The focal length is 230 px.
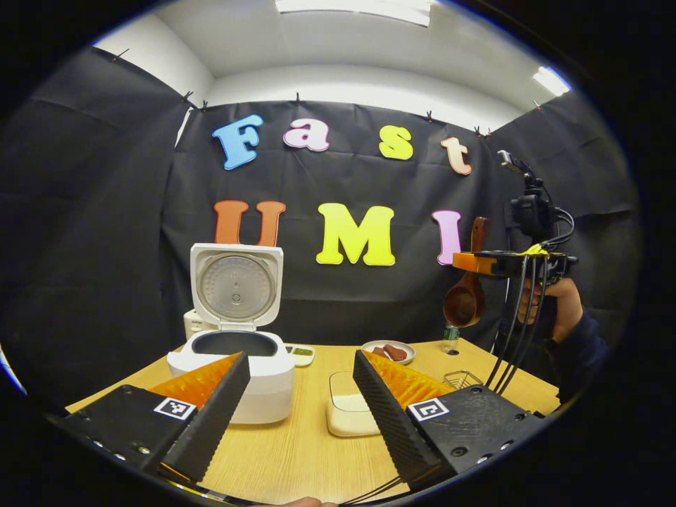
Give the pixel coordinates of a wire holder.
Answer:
(463, 380)

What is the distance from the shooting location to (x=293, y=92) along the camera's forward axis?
973 millimetres

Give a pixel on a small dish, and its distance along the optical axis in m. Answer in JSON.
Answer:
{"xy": [301, 354], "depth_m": 0.653}

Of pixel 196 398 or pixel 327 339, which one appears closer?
pixel 196 398

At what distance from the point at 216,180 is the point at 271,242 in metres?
0.44

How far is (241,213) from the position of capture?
90.1 centimetres

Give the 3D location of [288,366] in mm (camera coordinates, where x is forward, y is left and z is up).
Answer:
(313, 75, -206)

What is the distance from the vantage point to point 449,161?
98.9 cm

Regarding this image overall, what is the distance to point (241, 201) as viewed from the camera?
2.965ft

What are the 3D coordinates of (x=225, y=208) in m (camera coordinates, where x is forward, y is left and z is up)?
(0.888, 0.491, 0.233)

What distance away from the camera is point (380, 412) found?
8.3cm

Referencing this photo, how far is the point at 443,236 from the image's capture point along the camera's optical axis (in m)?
0.97

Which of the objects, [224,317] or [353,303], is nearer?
[224,317]

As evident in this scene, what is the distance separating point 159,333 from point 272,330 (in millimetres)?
530

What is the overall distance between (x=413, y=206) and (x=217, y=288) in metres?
0.89

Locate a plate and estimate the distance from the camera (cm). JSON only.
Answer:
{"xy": [388, 350], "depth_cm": 70.3}

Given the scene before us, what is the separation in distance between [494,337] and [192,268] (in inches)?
49.87

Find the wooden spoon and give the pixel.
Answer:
(465,301)

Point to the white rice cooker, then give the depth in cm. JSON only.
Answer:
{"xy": [267, 387], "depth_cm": 27.8}

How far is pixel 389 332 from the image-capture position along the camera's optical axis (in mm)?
938

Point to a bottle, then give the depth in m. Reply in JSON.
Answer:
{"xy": [451, 336], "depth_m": 0.691}

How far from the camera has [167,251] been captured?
792 millimetres

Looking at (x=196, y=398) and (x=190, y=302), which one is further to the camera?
(x=190, y=302)
